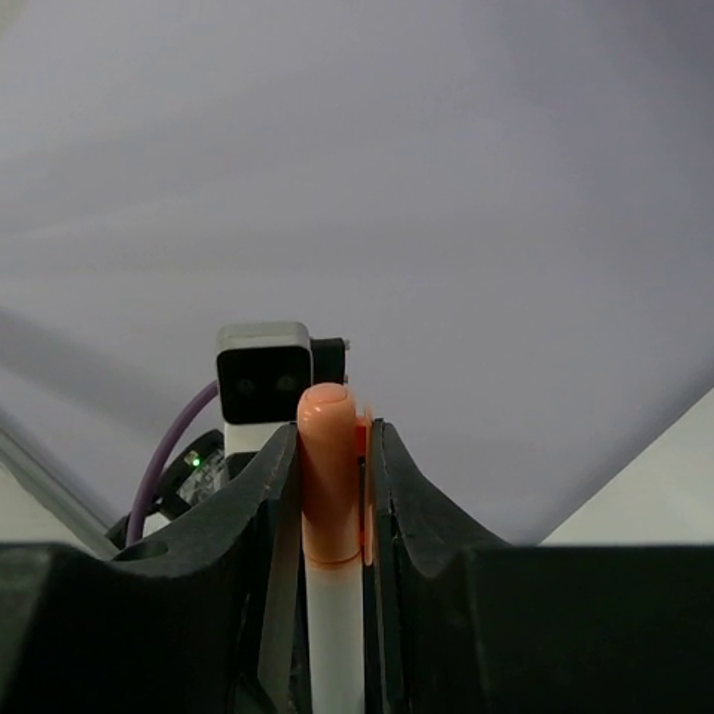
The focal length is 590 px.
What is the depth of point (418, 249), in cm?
69.8
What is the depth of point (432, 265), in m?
0.701
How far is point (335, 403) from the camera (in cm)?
13.0
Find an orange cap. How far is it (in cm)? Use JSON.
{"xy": [325, 408], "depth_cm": 12.9}
